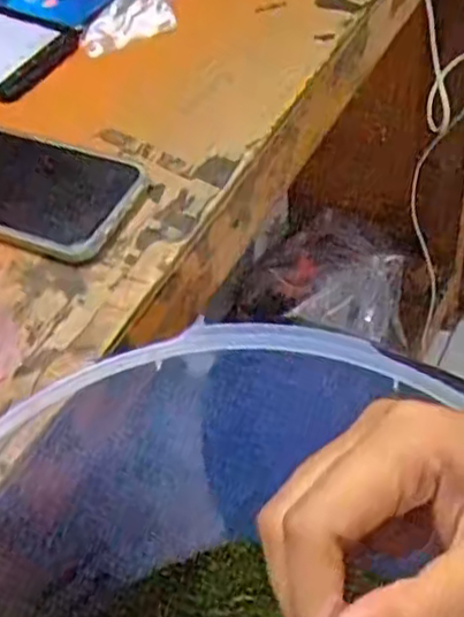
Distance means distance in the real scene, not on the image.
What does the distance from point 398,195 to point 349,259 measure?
0.145 meters

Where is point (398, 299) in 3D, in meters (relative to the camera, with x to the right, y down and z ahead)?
(0.234, -0.013, 1.100)

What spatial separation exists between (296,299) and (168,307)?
29.54 inches

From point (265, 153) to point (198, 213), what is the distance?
6.8 cm

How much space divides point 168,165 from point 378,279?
69.9 cm

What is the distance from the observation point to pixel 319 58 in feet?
1.683

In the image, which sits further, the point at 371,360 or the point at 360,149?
the point at 360,149

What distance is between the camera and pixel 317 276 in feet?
3.706

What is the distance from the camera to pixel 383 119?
1.026 metres

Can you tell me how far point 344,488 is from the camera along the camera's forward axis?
0.210 m

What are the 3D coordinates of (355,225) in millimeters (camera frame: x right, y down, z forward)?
(195, -133, 1231)

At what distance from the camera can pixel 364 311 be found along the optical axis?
110.5 cm

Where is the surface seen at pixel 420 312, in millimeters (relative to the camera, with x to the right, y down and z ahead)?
(273, 5, 1136)

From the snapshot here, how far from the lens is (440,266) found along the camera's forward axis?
1.182 meters

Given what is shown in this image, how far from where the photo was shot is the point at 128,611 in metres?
0.461

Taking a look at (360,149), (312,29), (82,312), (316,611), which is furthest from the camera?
(360,149)

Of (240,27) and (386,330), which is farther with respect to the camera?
(386,330)

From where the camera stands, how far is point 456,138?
38.34 inches

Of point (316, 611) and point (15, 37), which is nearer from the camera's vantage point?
point (316, 611)

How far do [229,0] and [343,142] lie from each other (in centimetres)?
56.7

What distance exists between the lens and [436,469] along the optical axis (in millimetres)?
213

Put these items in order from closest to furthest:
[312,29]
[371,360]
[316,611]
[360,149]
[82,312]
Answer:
[316,611], [371,360], [82,312], [312,29], [360,149]

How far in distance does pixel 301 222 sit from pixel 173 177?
2.622 feet
